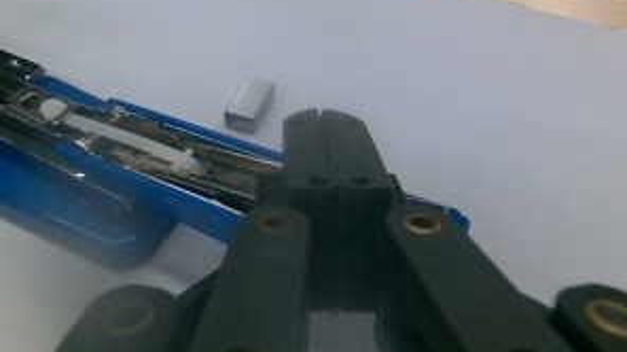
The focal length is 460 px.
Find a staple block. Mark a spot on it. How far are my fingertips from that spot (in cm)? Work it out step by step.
Where the fingertips would meet: at (315, 147), depth ≈ 11.2 cm
Staple block: at (248, 102), depth ≈ 18.5 cm
Ahead = object depth - fingertip depth = 18.5 - 11.2 = 7.3 cm
Right of the fingertips ≈ -2.1 cm
Down from the fingertips ≈ -1.3 cm
Distance = √(ahead² + right² + down²) = √(7.3² + (-2.1)² + (-1.3)²) = 7.7 cm
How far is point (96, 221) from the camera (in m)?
0.140
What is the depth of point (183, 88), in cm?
20.3
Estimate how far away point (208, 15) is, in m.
0.246
